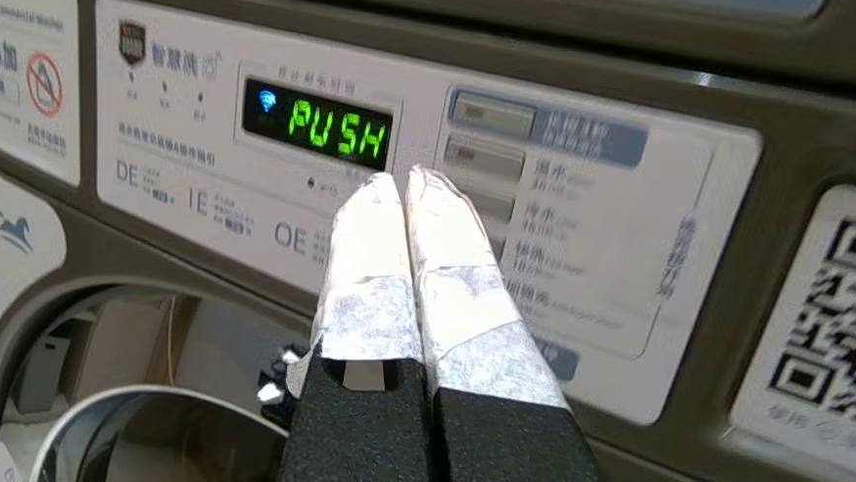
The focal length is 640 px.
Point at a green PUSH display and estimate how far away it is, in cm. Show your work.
Location: (317, 125)
Edges: (309, 150), (322, 97)
Size in the image = √((322 - 309)² + (150 - 97)²) = 55 px
True size ≈ 2.3 cm
Distance = focal length × true size / size in the image = 640 × 2.3 / 55 = 26.8 cm
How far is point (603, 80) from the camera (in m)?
0.202
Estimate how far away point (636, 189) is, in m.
0.206
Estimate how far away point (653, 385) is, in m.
0.221
